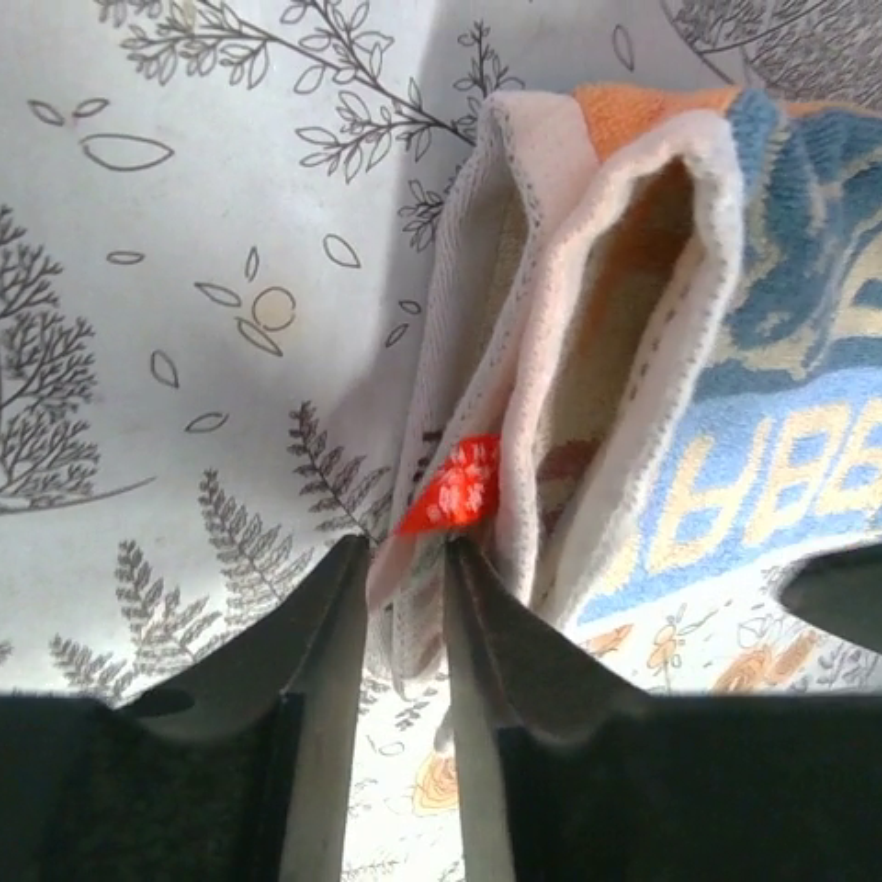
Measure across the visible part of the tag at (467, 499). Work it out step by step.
Actual size ≈ 1.1 cm
Endpoints: (436, 476), (489, 516)
Size in pixels = sqrt((489 - 436)^2 + (516 - 476)^2) = 66 px
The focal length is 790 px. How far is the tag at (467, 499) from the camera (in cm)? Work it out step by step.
Depth = focal length * actual size / size in pixels = 790 * 1.1 / 66 = 13.2 cm
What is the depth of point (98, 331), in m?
0.111
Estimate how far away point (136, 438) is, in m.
0.123
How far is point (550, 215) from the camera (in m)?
0.112
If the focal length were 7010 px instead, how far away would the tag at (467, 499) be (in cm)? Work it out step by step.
Depth = focal length * actual size / size in pixels = 7010 * 1.1 / 66 = 116.8 cm
